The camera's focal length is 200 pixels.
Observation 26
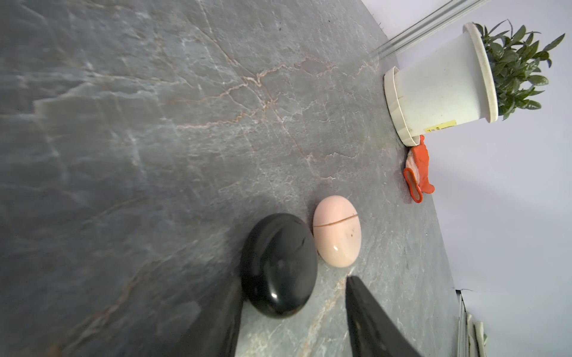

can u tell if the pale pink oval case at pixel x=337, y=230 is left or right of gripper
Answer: Right.
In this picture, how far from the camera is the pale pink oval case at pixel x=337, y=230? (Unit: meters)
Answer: 0.141 meters.
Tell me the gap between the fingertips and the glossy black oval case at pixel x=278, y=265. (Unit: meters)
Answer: 0.012 meters.
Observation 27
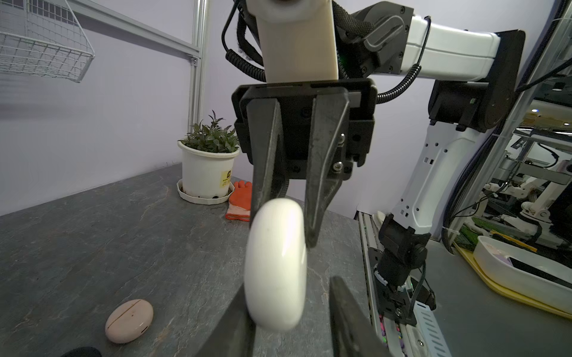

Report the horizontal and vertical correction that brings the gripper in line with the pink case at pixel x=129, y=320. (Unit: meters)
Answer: Left 0.204 meters, then down 0.183 meters.
